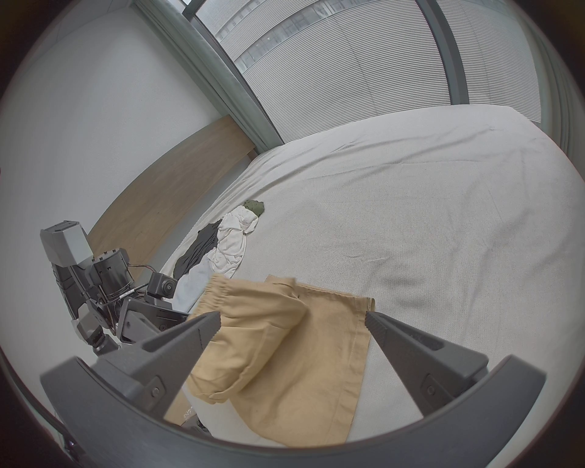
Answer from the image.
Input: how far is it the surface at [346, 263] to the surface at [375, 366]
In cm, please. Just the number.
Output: 17.3
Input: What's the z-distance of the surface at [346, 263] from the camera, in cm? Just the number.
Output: 27.8
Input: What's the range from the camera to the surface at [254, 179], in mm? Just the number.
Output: 868
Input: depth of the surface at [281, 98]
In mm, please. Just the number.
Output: 976
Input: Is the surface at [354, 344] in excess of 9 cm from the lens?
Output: Yes
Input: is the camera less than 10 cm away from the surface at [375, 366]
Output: No
